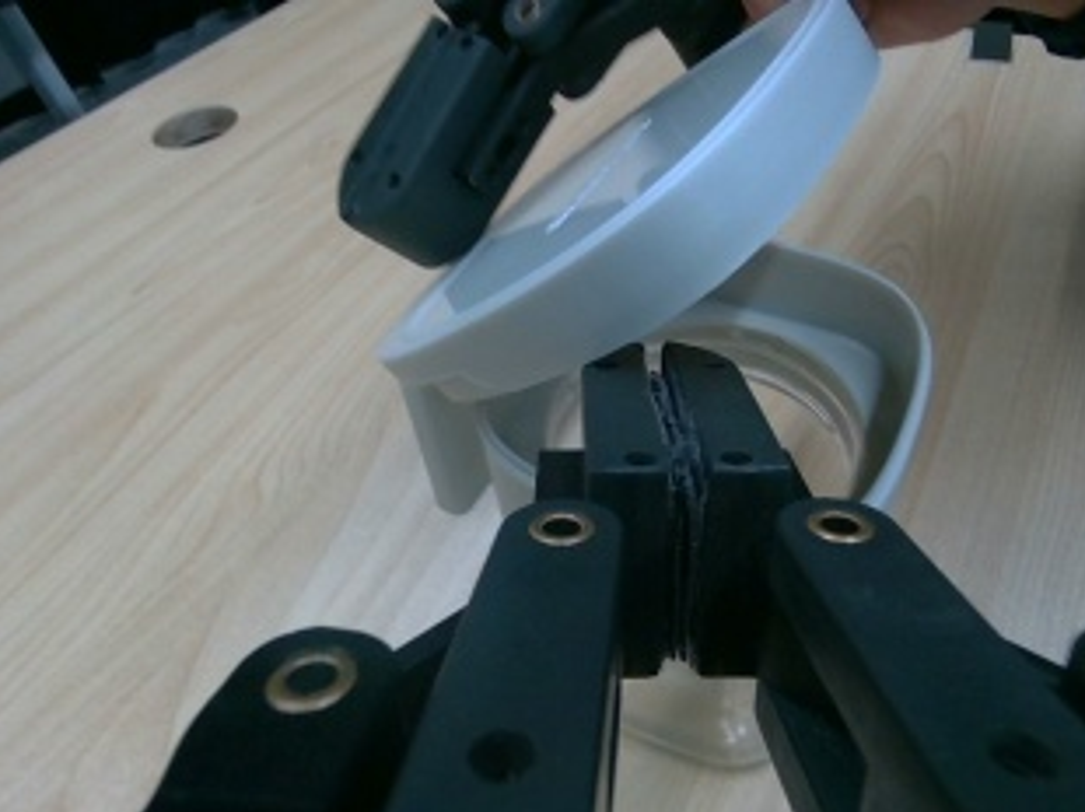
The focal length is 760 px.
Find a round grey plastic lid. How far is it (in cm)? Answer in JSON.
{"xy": [652, 215], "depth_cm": 9.2}
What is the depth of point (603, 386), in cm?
10.1
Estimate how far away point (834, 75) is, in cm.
9.7
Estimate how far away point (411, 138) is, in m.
0.15
